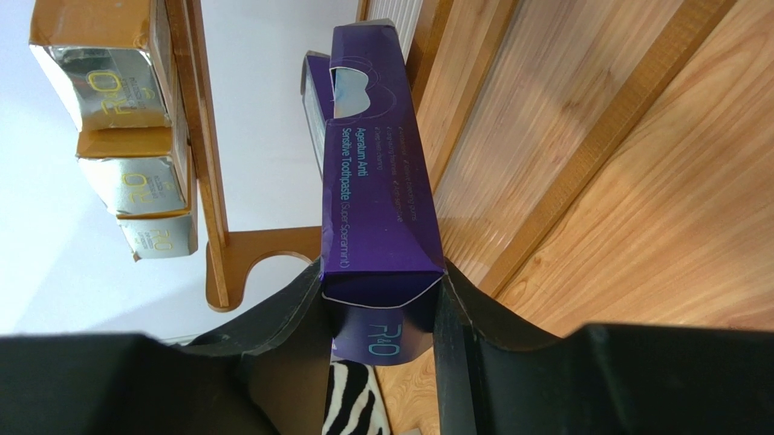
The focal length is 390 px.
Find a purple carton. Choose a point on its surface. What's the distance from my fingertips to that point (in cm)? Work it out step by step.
Where the fingertips would meet: pixel (380, 261), depth ≈ 14.9 cm
Purple carton: pixel (383, 266), depth ≈ 11.2 cm
Ahead = object depth - fingertip depth = 11.2 - 14.9 = -3.7 cm
Right of the fingertips ≈ 0.1 cm
Down from the fingertips ≈ -0.3 cm
Straight-line distance = √(ahead² + right² + down²) = √((-3.7)² + 0.1² + (-0.3)²) = 3.7 cm
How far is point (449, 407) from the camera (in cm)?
9.2
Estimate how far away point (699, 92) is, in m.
0.219
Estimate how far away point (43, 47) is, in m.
0.149
